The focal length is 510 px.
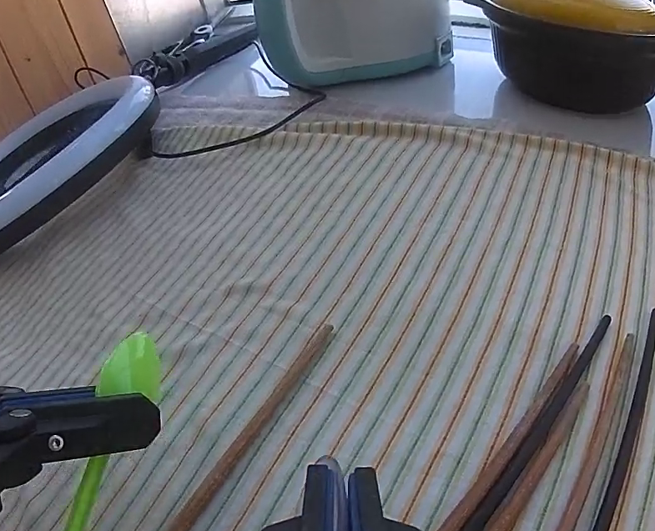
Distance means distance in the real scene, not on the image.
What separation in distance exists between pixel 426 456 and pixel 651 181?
23.5 centimetres

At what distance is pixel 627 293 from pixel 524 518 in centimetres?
12.7

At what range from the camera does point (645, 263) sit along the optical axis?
0.759ft

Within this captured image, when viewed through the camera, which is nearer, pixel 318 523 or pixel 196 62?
pixel 318 523

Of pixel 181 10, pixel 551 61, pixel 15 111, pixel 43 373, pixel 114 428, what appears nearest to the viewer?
pixel 114 428

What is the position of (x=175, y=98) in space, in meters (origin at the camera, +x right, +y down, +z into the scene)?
(-0.153, -0.175, 0.492)

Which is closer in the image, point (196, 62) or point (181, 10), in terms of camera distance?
point (196, 62)

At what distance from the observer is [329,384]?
0.694 feet

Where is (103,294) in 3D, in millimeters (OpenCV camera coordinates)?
(-130, 14, 280)

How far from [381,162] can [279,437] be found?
0.641 feet

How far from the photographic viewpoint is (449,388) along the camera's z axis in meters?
0.201

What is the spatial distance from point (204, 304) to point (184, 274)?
3.0 cm

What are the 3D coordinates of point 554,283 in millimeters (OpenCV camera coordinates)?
(109, 6, 232)

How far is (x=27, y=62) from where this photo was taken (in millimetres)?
474

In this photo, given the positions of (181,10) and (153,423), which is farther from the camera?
(181,10)

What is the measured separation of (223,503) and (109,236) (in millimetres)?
212

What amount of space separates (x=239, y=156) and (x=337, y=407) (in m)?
0.221

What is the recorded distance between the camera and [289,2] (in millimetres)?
365

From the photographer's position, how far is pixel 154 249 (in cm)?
30.2

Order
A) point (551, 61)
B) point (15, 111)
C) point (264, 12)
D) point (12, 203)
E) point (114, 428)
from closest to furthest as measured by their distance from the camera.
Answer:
point (114, 428) → point (12, 203) → point (551, 61) → point (264, 12) → point (15, 111)

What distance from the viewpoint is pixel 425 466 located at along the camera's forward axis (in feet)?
0.581

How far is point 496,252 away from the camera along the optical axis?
9.96 inches

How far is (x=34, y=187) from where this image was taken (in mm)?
308
